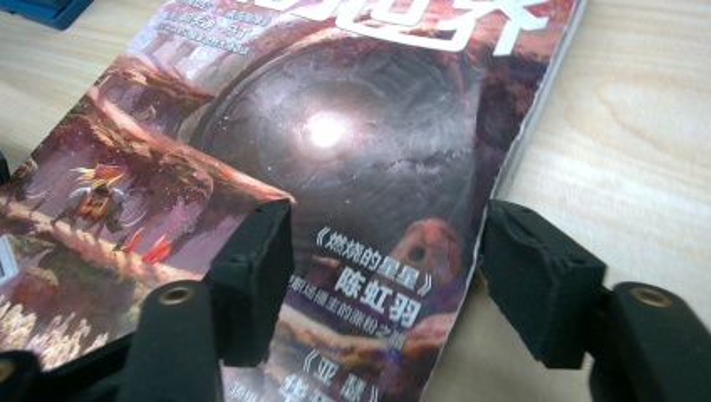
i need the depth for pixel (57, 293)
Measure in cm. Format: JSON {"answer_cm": 12.4}
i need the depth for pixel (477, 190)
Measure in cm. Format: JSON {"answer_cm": 11.3}
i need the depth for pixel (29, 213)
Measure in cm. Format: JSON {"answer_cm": 14.1}
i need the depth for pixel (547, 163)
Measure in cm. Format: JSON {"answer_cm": 12.1}
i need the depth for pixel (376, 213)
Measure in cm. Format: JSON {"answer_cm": 11.6}
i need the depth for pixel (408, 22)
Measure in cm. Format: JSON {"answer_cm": 14.9}
